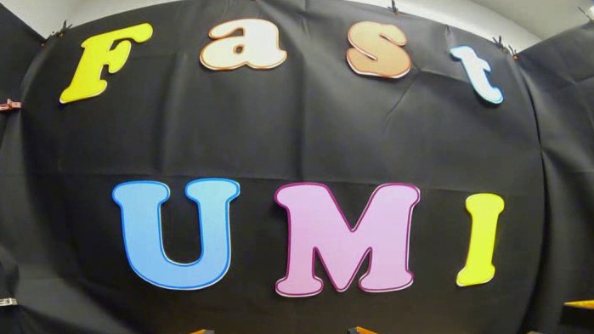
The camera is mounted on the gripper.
The point at (438, 204) has a depth from the camera of 0.64 metres.
The point at (347, 217) is at a depth of 0.62 metres.
The distance between the lens and the point at (80, 276) is 0.59 metres.
Looking through the camera, the point at (237, 240) is about 0.61 metres away.
Seen from the camera, the point at (164, 267) lies at a depth of 0.59 metres.
In this image, the depth of the point at (277, 95) is roughly 0.68 metres.
The distance from the camera to the point at (449, 93) is 0.70 metres.
